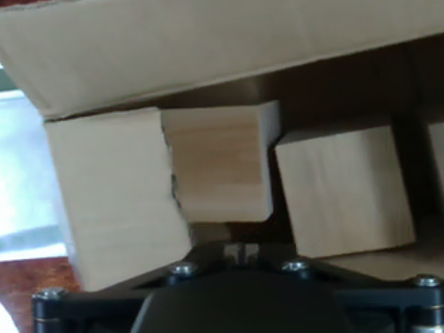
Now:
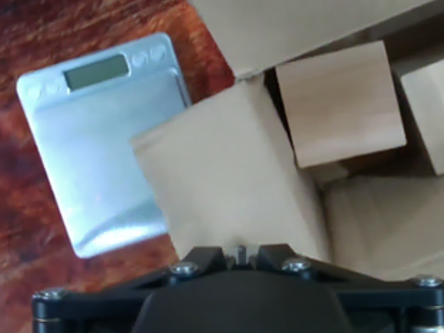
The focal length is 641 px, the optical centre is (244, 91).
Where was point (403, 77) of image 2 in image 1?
[278, 147]
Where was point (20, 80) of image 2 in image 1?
out of view
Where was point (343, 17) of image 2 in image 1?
[152, 79]
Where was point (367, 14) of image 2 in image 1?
[181, 80]
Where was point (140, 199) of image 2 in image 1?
[18, 219]
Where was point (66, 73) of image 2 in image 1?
out of view
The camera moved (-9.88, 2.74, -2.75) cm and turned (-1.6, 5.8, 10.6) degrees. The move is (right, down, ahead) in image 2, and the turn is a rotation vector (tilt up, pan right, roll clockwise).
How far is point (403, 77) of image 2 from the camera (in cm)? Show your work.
Same point in image 1: (278, 147)
Lens distortion: small
Corrected for the turn = (278, 147) rotated by (1.6, -5.8, -10.6) degrees = (221, 128)
Disparity in x = 221 - 403 = -182 px
Pixels from centre = 221 - 244 = -23 px
Depth = (focal length * move right - pixels from centre * move ahead) / disparity = (641 * (-9.88) - (-23) * (-2.75)) / (-182) = (-6333.08 - 63.25) / (-182) = -6396.33 / (-182) = 35.1 cm
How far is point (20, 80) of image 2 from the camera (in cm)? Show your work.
Same point in image 1: out of view, so can't triangulate
Depth ≈ 41.8 cm
